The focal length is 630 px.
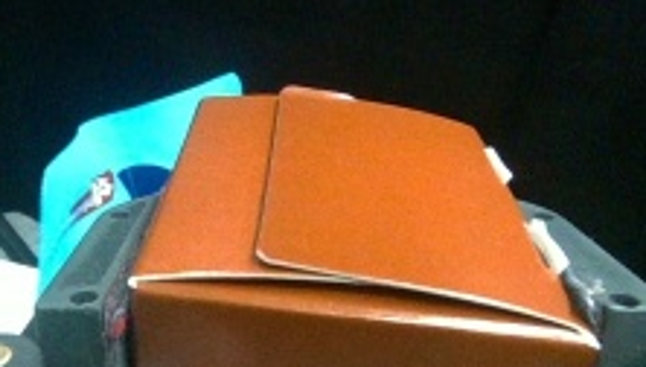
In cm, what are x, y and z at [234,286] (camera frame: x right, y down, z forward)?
(-1.1, 1.2, 7.3)

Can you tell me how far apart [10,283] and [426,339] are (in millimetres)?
546

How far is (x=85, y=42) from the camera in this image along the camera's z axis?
1276 millimetres

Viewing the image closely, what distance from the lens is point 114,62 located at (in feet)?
4.174

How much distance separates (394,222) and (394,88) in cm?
107.6

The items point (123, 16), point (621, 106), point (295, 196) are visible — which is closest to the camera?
point (295, 196)

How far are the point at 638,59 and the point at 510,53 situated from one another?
18.6 cm

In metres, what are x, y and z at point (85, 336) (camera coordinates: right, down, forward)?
(-0.028, 0.018, 0.070)

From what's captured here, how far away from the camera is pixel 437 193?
0.324 feet

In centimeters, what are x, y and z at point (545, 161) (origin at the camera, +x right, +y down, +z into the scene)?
(37.5, -3.5, 112.0)

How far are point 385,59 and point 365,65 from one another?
37mm

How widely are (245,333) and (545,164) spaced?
1118 mm

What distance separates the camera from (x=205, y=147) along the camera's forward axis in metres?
0.109

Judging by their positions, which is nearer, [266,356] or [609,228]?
[266,356]

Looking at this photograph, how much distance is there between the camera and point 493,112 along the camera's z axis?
111.4cm

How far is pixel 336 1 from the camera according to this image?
3.665ft

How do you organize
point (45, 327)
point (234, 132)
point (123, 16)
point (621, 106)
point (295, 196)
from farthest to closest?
point (123, 16), point (621, 106), point (234, 132), point (295, 196), point (45, 327)

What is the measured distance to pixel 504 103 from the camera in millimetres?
1104

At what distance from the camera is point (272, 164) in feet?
0.322

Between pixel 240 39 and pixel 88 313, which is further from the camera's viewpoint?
pixel 240 39

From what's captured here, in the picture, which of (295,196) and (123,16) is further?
(123,16)

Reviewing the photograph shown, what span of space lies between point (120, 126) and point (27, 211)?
4.528 feet

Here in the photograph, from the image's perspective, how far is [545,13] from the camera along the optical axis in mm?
1040
